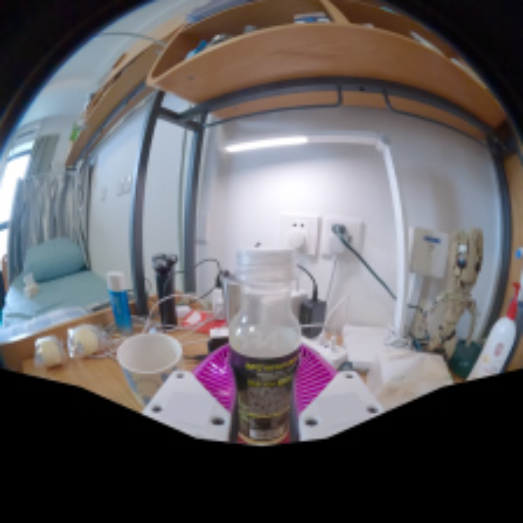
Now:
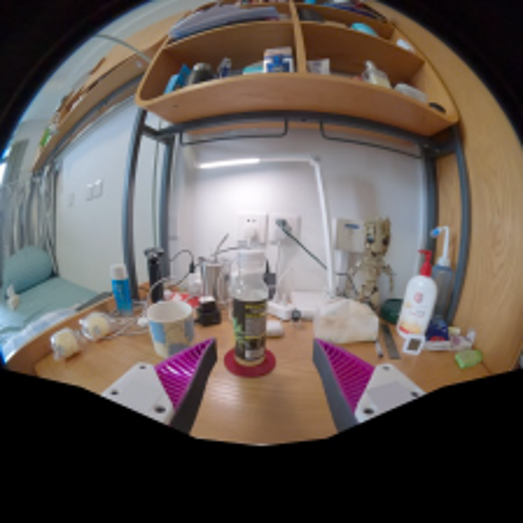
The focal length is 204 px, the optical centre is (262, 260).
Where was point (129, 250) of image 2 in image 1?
[137, 255]
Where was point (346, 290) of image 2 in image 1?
[415, 329]
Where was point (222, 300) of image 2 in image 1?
hidden
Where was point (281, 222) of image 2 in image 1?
[339, 229]
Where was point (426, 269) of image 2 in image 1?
[512, 310]
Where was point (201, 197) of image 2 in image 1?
[236, 192]
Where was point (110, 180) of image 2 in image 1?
hidden
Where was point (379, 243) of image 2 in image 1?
[471, 269]
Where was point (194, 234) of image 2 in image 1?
[226, 239]
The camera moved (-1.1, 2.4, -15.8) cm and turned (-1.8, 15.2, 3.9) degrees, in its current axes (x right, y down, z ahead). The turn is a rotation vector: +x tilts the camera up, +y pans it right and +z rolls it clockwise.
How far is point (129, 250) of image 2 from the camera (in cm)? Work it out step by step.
Same point in image 1: (137, 255)
Lens distortion: too large to triangulate
Depth by eye ≈ 44.6 cm
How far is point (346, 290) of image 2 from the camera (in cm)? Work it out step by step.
Same point in image 1: (415, 329)
Lens distortion: too large to triangulate
Depth by eye ≈ 53.5 cm
